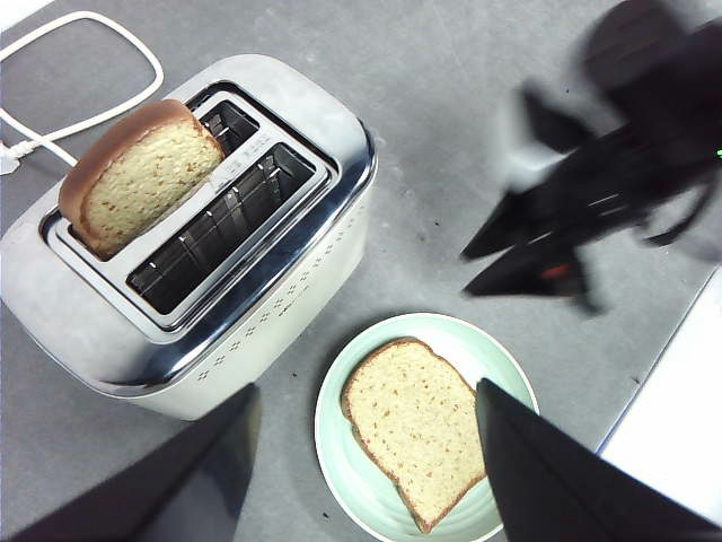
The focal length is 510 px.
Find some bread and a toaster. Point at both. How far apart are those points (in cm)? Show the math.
Bread: pixel (410, 407), depth ≈ 43.4 cm
Toaster: pixel (166, 326), depth ≈ 30.9 cm
Gap across the image ≈ 17.6 cm
Depth gap = 43.4 - 30.9 = 12.5 cm
Total distance = sqrt(gap across the image^2 + depth gap^2) = sqrt(17.6^2 + 12.5^2) = 21.6 cm
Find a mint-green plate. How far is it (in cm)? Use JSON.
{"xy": [362, 488], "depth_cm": 43.7}
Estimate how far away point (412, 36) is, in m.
0.650
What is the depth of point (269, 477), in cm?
45.4
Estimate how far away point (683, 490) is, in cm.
47.3
